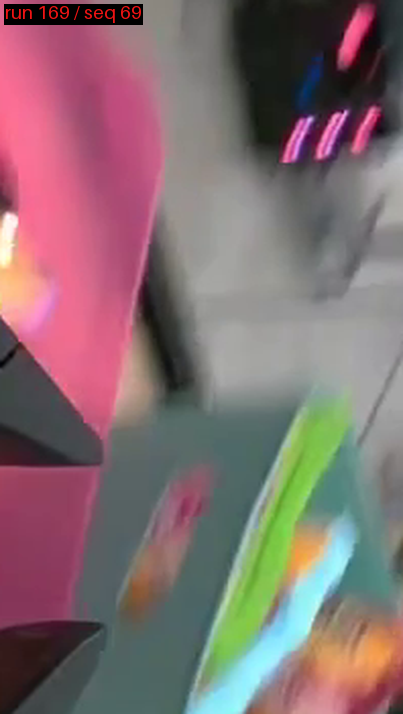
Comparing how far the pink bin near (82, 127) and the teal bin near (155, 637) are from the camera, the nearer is the teal bin.
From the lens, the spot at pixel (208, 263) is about 214.0 cm away.
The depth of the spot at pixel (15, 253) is 24.6 cm.
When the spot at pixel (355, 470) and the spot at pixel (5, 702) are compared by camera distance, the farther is the spot at pixel (355, 470).
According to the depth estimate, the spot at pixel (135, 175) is 24.5 cm from the camera.
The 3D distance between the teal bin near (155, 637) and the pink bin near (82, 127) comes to 17.5 cm.
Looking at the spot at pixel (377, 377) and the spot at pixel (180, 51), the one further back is the spot at pixel (377, 377).
